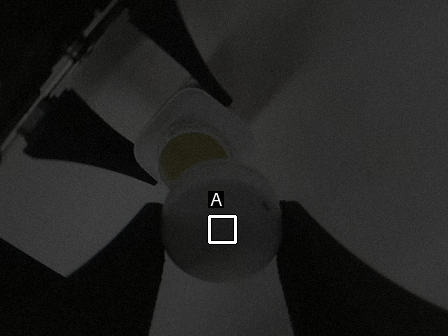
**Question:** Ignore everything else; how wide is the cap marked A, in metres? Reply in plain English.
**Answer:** Maybe 0.036 m.

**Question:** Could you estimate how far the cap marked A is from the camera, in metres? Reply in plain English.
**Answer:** Close to 0.104 m.

